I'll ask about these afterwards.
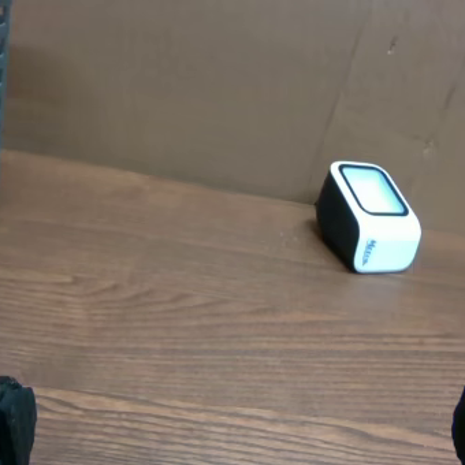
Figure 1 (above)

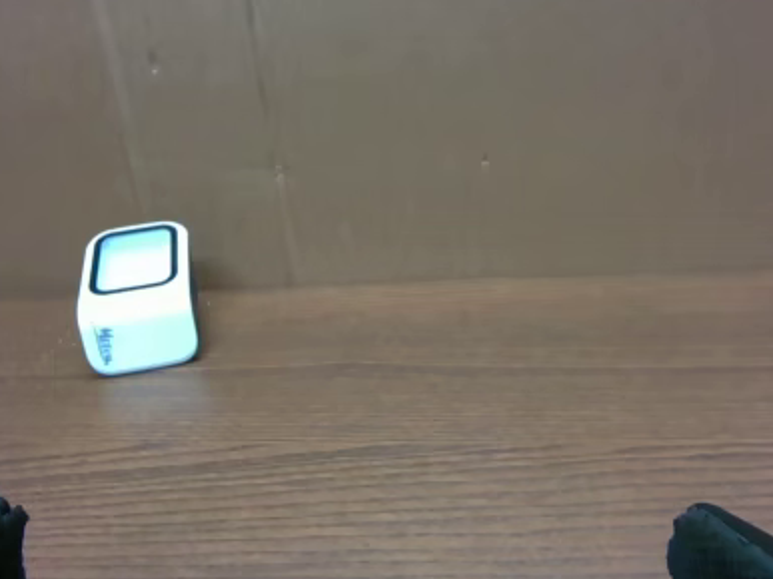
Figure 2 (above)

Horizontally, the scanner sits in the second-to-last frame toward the right.
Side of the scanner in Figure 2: left.
